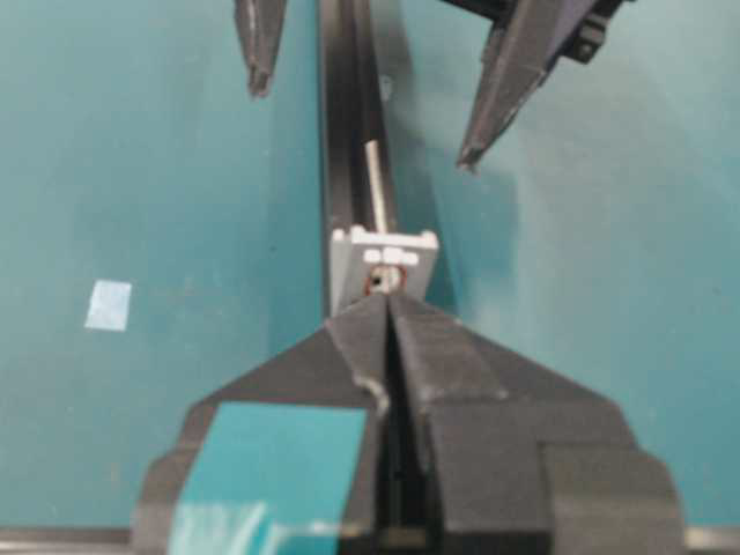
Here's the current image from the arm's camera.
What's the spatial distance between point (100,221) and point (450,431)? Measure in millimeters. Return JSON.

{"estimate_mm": 183}

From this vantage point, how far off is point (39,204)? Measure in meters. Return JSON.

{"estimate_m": 0.234}

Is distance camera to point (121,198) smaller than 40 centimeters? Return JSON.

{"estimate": true}

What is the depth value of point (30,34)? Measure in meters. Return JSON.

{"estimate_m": 0.293}

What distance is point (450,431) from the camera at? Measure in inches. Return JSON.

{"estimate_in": 3.2}

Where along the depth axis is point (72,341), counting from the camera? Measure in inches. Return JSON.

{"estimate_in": 8.0}

